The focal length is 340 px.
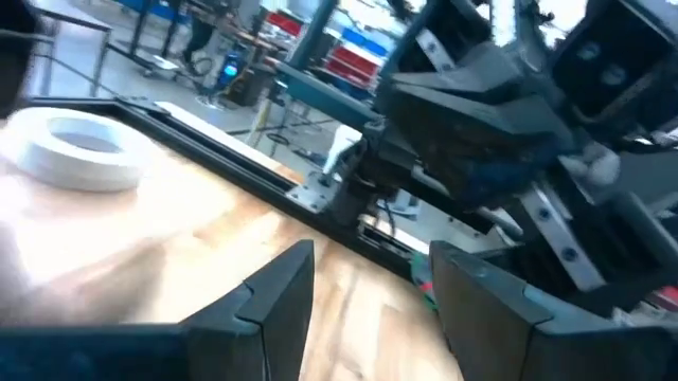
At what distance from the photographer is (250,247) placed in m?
0.366

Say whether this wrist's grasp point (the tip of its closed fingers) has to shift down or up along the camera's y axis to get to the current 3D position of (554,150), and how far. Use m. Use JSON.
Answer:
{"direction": "up", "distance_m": 0.037}

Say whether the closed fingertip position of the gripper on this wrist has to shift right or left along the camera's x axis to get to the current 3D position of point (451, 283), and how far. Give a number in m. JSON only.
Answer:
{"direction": "right", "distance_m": 0.018}

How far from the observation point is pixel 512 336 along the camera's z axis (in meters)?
0.064

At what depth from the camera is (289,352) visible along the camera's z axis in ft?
0.247

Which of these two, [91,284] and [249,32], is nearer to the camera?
[91,284]

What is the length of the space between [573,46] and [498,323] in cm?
15.2

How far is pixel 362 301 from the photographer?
37.5cm

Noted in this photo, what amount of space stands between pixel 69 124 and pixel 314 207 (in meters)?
0.288

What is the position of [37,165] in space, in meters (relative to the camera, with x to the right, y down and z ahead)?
(-0.264, -0.024, 0.294)

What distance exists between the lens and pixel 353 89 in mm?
1058

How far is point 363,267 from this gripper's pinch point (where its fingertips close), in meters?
0.345

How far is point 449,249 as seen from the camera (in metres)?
0.096

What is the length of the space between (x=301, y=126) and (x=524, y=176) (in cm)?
446.4

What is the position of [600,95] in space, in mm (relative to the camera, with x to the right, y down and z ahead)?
(121, -46, 159)

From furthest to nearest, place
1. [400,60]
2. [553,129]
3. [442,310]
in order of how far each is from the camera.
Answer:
1. [400,60]
2. [553,129]
3. [442,310]

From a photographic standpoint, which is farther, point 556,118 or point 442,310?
point 556,118

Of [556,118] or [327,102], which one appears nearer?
[556,118]

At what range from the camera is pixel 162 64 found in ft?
13.749

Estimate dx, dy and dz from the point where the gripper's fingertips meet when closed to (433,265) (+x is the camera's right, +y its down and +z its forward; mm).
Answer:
(17, 2, -8)

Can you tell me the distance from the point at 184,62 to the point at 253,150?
4.558m

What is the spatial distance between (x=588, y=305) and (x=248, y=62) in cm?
503.9

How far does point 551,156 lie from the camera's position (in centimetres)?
14.6

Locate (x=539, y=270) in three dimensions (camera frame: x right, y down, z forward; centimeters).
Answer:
(9.6, 3.7, 16.4)

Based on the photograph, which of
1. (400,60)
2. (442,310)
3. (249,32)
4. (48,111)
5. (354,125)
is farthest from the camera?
(249,32)

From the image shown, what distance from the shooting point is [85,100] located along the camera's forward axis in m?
0.455

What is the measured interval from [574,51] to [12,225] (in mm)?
371
